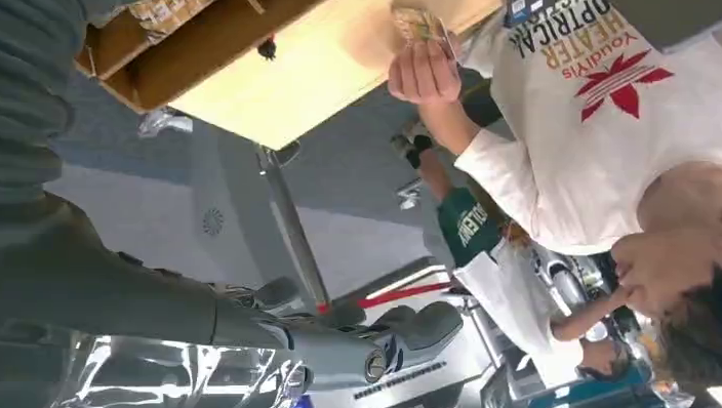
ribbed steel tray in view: nope
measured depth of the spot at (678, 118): 27 inches
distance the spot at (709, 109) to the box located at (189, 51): 29 inches
